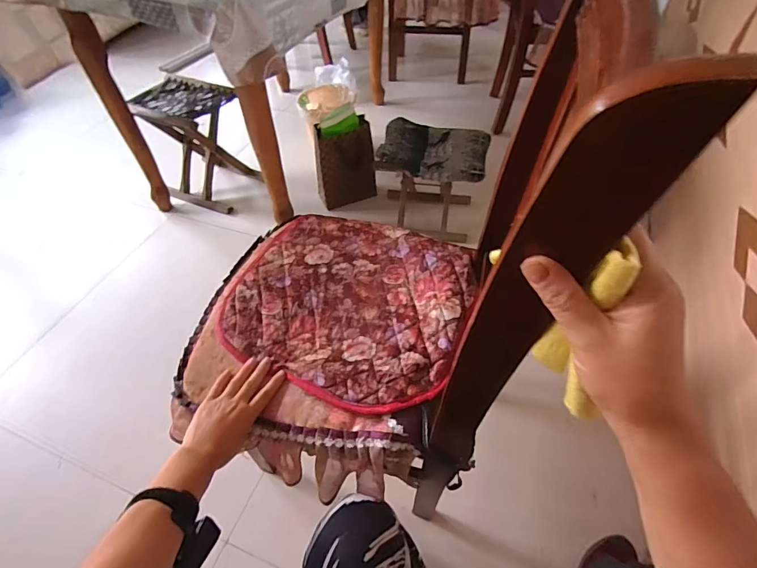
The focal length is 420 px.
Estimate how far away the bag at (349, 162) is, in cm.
140.9
